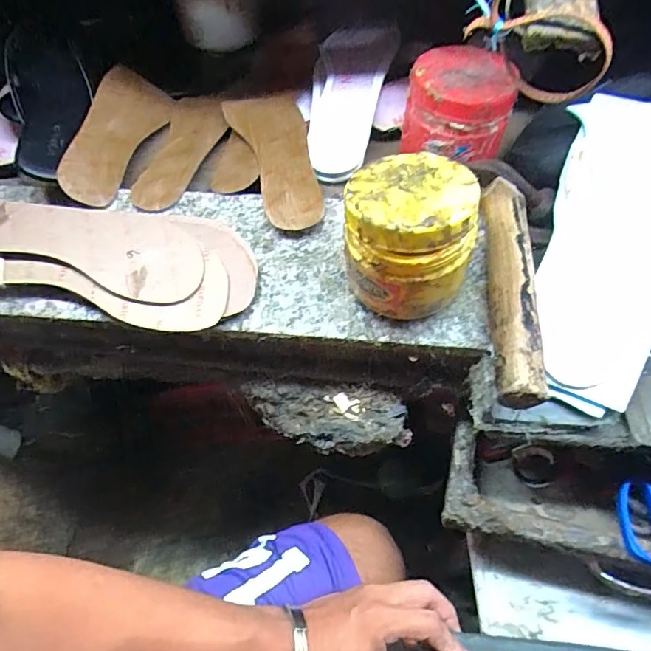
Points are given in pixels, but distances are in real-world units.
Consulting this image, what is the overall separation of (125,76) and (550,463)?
0.613 metres

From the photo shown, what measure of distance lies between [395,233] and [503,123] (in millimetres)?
214

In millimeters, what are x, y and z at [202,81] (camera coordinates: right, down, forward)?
(-173, -343, 684)

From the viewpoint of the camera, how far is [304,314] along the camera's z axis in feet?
1.364

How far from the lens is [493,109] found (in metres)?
0.416

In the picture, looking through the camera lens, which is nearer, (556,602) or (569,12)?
(569,12)

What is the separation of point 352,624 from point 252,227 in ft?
1.171

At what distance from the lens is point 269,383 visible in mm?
469

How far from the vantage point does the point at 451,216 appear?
31.1 centimetres

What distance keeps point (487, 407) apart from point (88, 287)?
13.57 inches

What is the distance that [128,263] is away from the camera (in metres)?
0.423

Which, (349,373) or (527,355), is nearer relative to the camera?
(527,355)

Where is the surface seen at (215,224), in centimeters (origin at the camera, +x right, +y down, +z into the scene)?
(-10.3, -9.4, 45.5)

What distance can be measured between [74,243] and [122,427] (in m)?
0.710

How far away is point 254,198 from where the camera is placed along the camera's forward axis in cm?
47.7

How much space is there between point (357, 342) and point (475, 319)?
0.099 meters

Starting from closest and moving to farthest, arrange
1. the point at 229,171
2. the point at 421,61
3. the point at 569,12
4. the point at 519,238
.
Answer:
the point at 569,12 < the point at 519,238 < the point at 421,61 < the point at 229,171

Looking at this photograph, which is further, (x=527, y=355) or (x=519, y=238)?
(x=519, y=238)

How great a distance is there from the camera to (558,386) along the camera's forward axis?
36.5cm

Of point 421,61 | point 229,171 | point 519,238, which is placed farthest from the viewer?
point 229,171

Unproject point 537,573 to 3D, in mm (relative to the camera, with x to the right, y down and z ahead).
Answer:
(201, 235, 460)

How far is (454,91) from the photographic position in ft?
1.394

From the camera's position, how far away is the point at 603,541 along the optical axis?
0.406 meters
